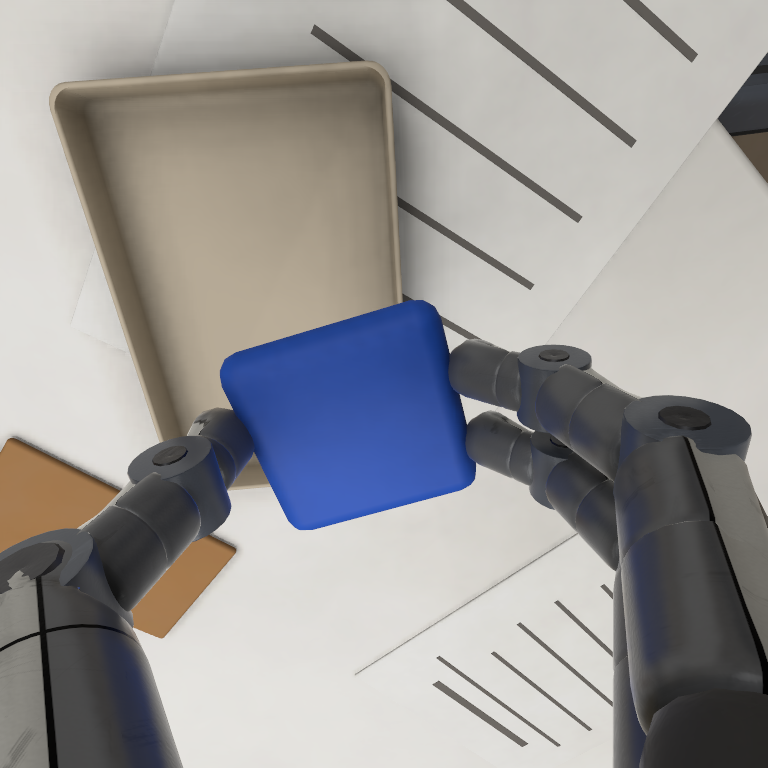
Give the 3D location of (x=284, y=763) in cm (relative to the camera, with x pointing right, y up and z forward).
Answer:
(-10.5, -40.1, 46.8)

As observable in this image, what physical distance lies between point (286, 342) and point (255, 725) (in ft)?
1.592

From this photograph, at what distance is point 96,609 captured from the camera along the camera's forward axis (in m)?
0.067

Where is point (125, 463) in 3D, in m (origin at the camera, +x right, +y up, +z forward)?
(-0.179, -0.055, 0.306)

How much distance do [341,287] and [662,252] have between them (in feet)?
0.634

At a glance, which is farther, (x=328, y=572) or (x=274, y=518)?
(x=328, y=572)

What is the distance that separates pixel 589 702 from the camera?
1.471ft

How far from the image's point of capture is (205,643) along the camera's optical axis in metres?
0.385

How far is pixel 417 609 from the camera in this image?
1.252ft

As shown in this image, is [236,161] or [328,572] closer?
[236,161]

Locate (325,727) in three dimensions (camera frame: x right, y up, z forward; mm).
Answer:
(-59, -345, 445)

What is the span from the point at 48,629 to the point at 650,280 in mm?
313

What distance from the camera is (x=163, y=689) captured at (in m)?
0.407

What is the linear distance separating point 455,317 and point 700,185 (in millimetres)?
155

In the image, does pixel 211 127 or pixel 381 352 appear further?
pixel 211 127

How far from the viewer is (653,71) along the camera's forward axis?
0.225 meters

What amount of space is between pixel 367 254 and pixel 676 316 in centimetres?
20.1

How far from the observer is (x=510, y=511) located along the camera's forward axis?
342 millimetres

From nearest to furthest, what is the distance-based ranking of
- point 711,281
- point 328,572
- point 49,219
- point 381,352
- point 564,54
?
1. point 381,352
2. point 564,54
3. point 49,219
4. point 711,281
5. point 328,572

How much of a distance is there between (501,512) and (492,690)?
0.719 feet

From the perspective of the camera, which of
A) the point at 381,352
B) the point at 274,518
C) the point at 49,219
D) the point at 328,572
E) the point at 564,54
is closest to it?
the point at 381,352

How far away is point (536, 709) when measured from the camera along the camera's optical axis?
17.65 inches

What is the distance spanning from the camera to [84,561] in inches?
2.88
